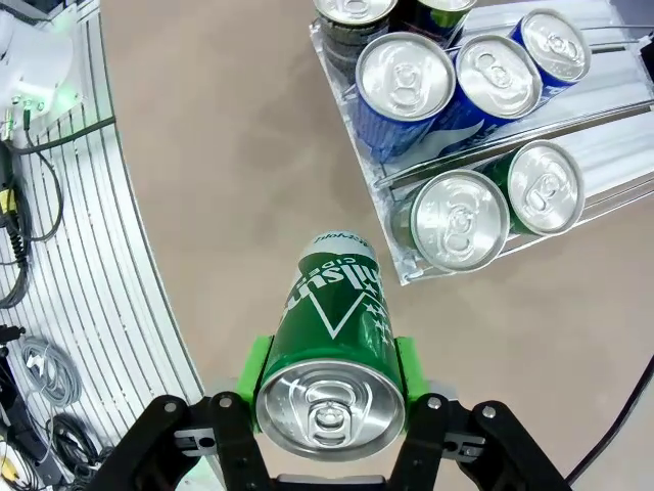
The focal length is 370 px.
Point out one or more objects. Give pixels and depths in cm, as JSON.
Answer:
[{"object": "tilted green can", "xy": [332, 297], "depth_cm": 13.1}]

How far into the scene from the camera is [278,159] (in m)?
0.32

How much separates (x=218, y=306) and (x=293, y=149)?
16.2 centimetres

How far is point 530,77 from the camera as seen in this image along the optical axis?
0.16 m

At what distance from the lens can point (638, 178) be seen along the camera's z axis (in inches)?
11.26

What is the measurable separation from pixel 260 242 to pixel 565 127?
1.041 feet

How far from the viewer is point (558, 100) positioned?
0.29 meters

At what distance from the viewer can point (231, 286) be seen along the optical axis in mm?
335

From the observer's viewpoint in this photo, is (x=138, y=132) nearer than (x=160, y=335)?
Yes

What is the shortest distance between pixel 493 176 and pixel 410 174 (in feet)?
0.38

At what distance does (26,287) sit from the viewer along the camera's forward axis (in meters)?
0.50

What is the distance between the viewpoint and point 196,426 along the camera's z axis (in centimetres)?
9.5

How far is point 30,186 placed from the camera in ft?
1.61

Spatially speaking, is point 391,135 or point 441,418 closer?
point 441,418

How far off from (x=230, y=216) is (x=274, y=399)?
24.8cm

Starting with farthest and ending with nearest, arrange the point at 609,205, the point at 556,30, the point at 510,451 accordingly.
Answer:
the point at 609,205 → the point at 556,30 → the point at 510,451

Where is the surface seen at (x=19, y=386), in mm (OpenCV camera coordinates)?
(-628, 270, 528)

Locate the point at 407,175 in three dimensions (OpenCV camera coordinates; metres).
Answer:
(0.070, -0.068, 0.307)
